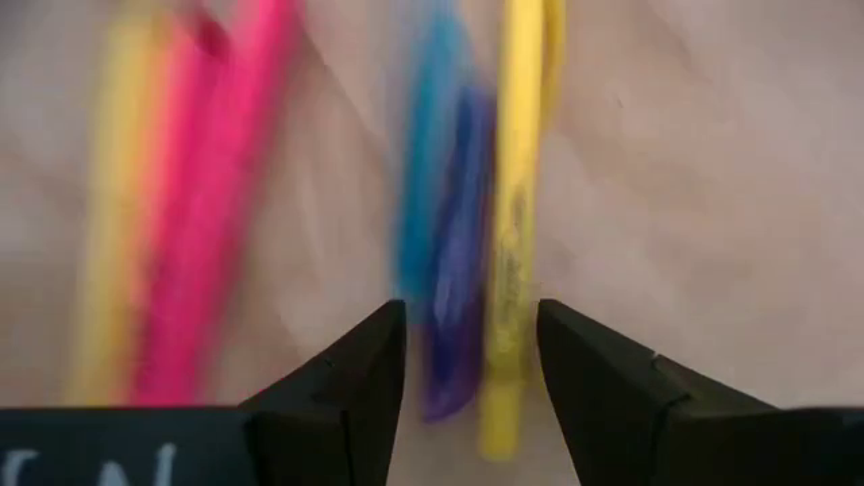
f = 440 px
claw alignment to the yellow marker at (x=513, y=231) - 0.3 in right; 0.9 in up.
